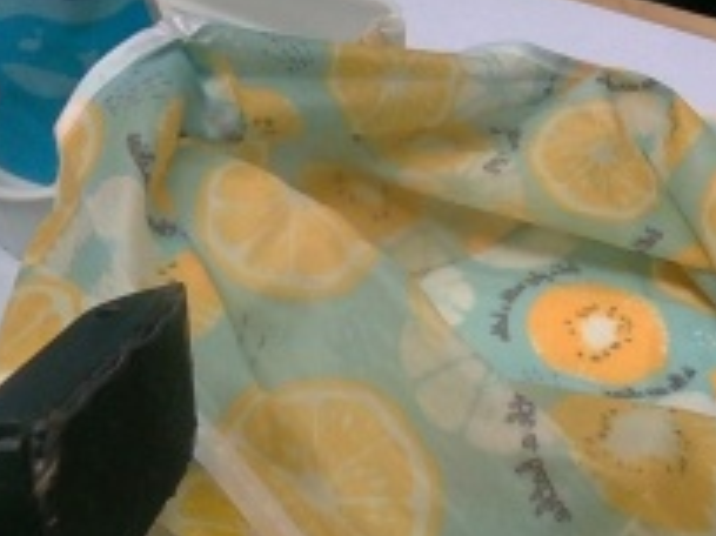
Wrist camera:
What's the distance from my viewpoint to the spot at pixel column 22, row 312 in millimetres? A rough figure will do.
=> around 164 millimeters
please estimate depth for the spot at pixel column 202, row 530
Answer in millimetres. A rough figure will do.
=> around 175 millimeters
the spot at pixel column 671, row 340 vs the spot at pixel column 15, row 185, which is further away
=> the spot at pixel column 15, row 185
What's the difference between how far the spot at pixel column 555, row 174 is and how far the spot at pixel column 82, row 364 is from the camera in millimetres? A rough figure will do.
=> around 193 millimeters
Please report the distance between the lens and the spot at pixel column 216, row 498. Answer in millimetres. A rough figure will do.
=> around 167 millimeters
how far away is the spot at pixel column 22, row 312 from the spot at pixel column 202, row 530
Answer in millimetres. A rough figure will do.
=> around 62 millimeters
